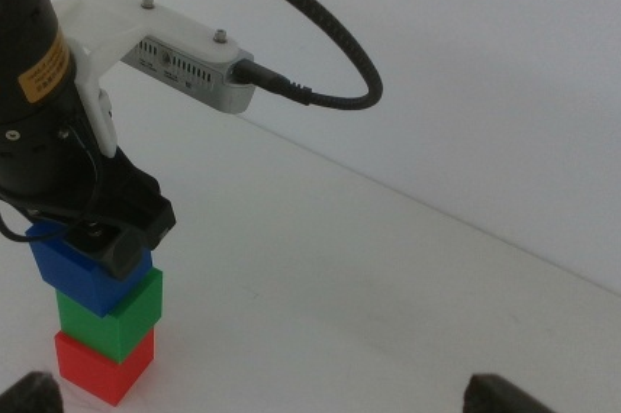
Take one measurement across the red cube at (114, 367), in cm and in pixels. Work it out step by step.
True size ≈ 6.5 cm
Opposite edges: (60, 370), (147, 366)
Size in pixels = √((147 - 60)² + (370 - 366)²) = 87 px
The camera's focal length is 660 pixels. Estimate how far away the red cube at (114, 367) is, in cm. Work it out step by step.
Depth = focal length · true size / size in pixels = 660 · 6.5 / 87 = 49.3 cm
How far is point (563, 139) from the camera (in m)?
0.577
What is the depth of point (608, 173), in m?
0.572
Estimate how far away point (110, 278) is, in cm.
39.6
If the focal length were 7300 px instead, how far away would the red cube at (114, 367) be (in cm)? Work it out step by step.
Depth = focal length · true size / size in pixels = 7300 · 6.5 / 87 = 545.4 cm
